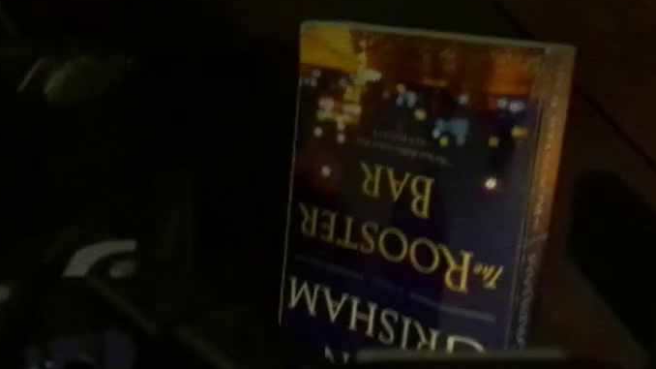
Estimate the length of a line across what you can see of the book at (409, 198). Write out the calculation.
Actual span ≈ 10.9 cm
Endpoints: (292, 186), (549, 213)
Apparent span = √((549 − 292)² + (213 − 186)²) = 258 px
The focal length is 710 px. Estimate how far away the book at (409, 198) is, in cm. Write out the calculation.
Distance = focal length × actual span ÷ apparent span = 710 × 10.9 ÷ 258 = 30.0 cm
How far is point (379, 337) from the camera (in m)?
0.308
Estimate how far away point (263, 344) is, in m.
0.089
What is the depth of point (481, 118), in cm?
27.0
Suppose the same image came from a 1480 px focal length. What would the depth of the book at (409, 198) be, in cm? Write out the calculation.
Distance = focal length × actual span ÷ apparent span = 1480 × 10.9 ÷ 258 = 62.5 cm
